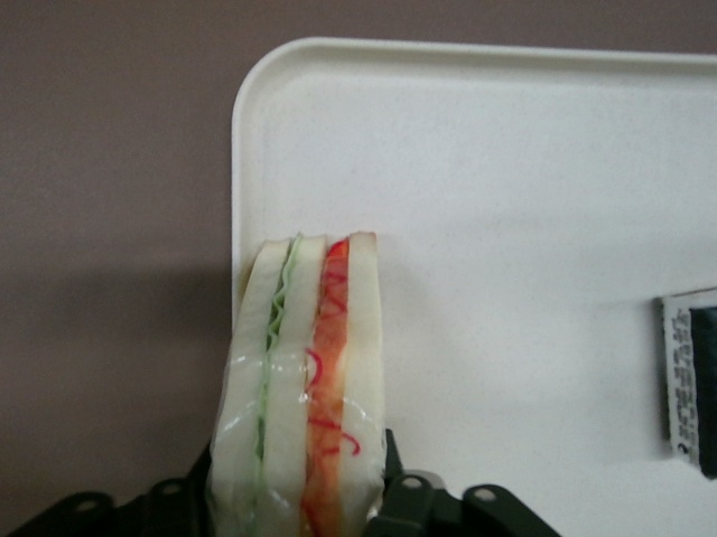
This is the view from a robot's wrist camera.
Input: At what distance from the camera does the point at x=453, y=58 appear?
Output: 186 mm
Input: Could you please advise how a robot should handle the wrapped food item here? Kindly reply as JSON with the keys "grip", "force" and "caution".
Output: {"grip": "hold it by its two outer sides", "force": "gentle", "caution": "avoid squashing the soft layers or tearing the clear wrapping"}
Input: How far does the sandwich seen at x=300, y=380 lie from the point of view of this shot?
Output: 123 mm
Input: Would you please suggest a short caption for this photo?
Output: Gripper with a wrapped sandwich at a white tray
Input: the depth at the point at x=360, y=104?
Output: 187 mm
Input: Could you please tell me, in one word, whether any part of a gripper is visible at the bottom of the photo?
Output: Yes
